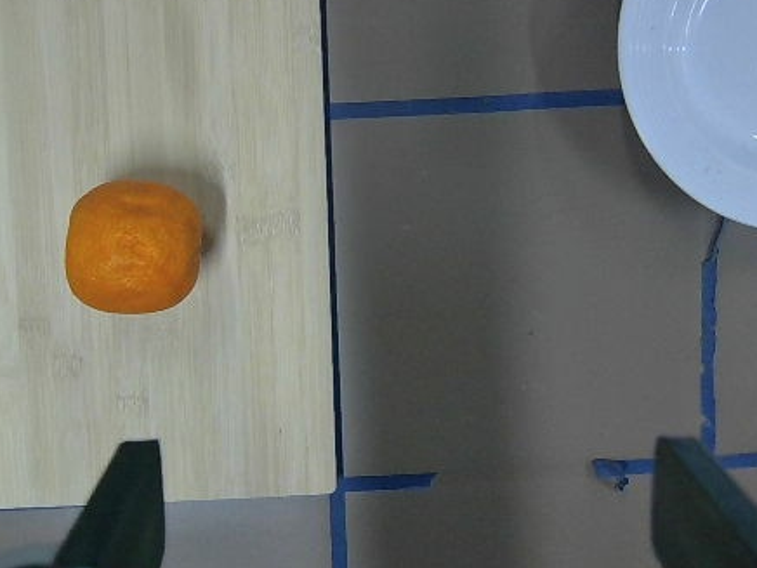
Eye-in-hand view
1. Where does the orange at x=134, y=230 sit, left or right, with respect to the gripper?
left
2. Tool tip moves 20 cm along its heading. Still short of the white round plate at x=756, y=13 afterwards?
yes
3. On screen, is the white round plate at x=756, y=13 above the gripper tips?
yes
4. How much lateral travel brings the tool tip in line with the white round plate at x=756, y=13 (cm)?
24 cm to the right
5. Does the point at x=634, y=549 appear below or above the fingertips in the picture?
below
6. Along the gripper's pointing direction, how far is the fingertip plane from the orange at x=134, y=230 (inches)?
about 11 in
